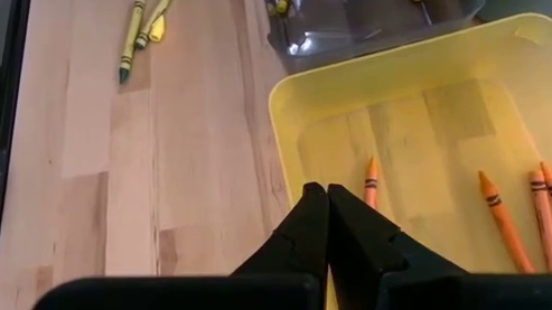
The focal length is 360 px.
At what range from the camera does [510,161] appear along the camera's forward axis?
0.826ft

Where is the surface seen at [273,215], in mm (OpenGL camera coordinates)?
(-1, -45, -275)

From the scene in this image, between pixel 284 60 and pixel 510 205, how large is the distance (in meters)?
0.204

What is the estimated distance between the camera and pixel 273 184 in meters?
0.282

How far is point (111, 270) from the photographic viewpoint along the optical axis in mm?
287

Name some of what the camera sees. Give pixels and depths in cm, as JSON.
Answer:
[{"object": "yellow bin", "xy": [300, 104], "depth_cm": 26.3}]

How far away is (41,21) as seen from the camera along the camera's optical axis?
0.377m

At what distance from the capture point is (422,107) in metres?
0.275

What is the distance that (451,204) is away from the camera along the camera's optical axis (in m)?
0.252

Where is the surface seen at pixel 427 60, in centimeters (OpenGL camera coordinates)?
(10.6, 6.6, -24.5)

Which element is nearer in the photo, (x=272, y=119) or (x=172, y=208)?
(x=272, y=119)

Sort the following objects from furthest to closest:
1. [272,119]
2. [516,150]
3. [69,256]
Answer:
[69,256], [516,150], [272,119]

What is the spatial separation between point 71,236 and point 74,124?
99mm

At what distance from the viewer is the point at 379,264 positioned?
0.061m

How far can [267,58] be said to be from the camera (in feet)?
1.035

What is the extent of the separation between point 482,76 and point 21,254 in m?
0.393

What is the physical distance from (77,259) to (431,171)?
0.918 ft

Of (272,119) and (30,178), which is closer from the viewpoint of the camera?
(272,119)
